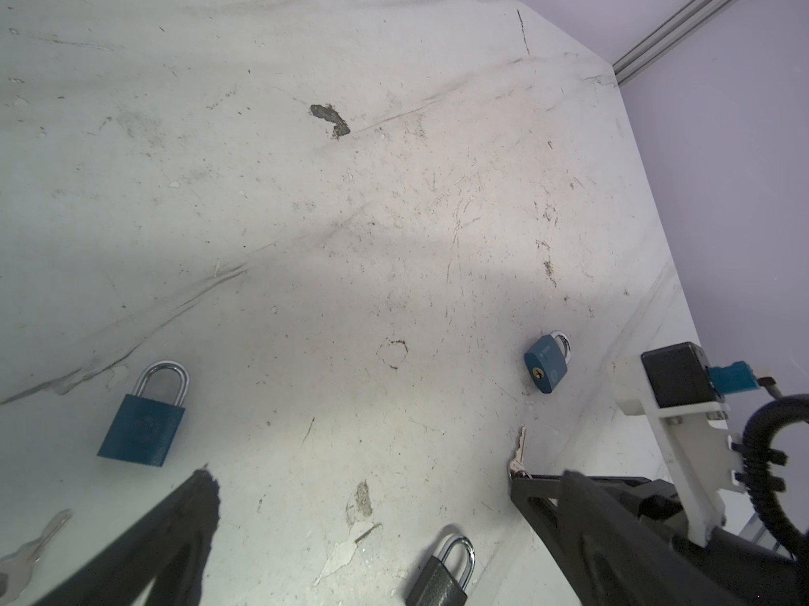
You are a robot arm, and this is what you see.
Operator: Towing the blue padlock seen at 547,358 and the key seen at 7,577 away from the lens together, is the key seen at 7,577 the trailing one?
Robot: Yes
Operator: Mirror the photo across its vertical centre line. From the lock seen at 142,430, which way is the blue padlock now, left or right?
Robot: Left
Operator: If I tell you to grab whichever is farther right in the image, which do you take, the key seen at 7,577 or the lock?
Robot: The lock
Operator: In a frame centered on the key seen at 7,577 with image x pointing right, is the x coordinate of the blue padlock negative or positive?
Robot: Positive
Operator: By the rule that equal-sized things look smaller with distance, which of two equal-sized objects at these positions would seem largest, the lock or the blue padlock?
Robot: The lock
